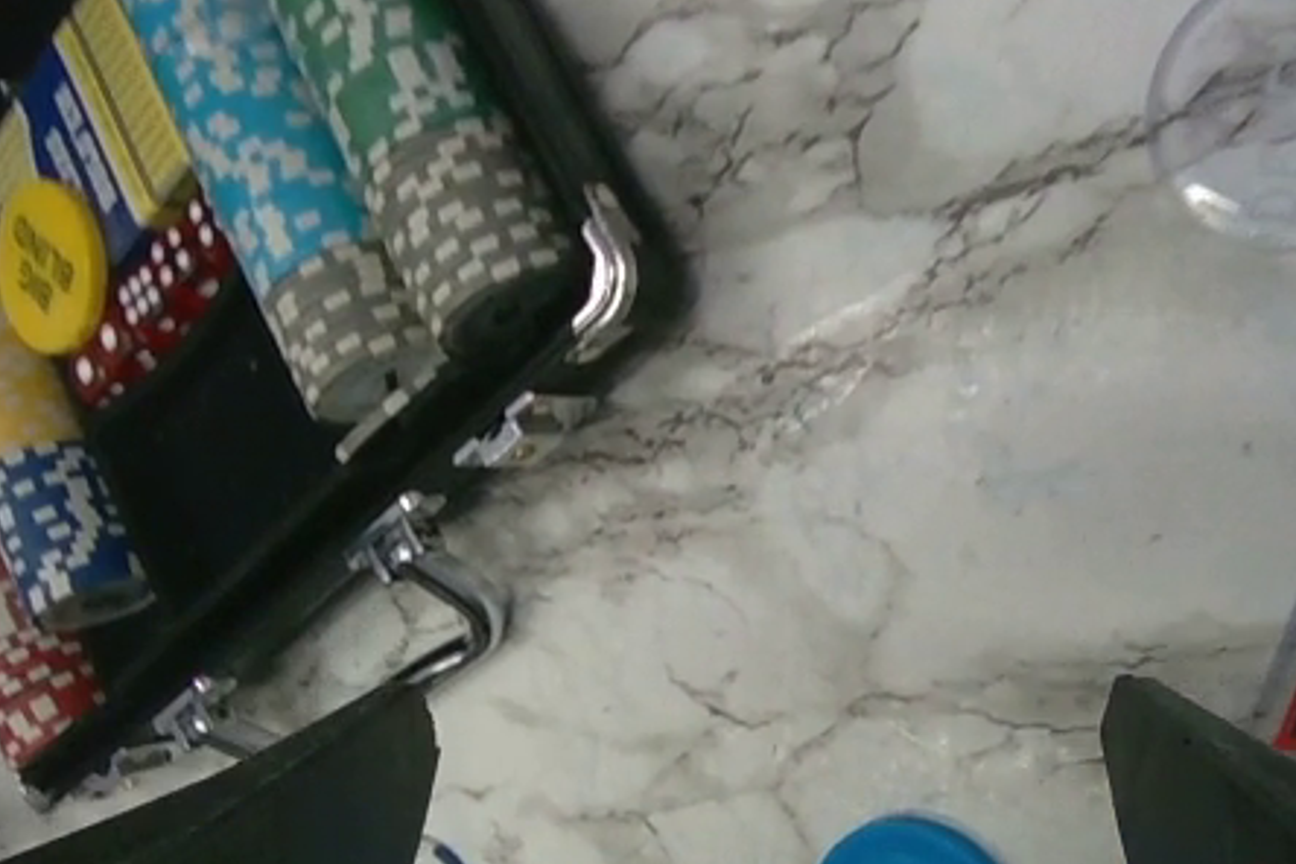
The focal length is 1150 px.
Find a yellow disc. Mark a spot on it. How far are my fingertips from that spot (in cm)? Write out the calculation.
Where the fingertips would meet: at (766, 704), depth: about 14.9 cm
Yellow disc: at (51, 246), depth: about 33.2 cm
Ahead = object depth - fingertip depth = 33.2 - 14.9 = 18.3 cm
Right of the fingertips: about -21.7 cm
Down from the fingertips: about -10.9 cm
Distance = sqrt(ahead^2 + right^2 + down^2) = sqrt(18.3^2 + (-21.7)^2 + (-10.9)^2) = 30.4 cm
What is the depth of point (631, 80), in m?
0.269
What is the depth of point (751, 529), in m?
0.267
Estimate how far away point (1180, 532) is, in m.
0.221
